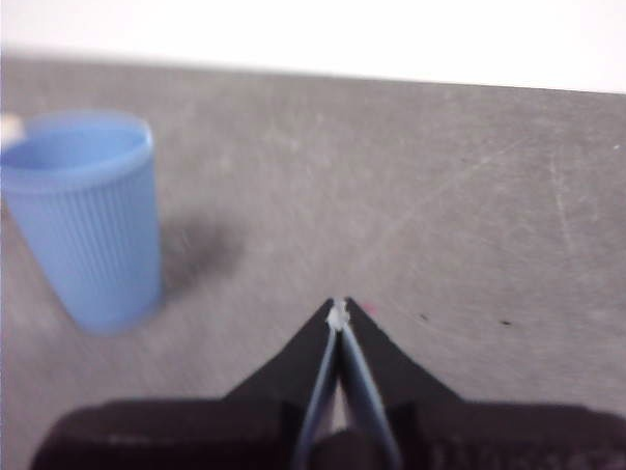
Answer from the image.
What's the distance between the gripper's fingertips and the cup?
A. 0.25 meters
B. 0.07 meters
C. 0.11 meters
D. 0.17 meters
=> D
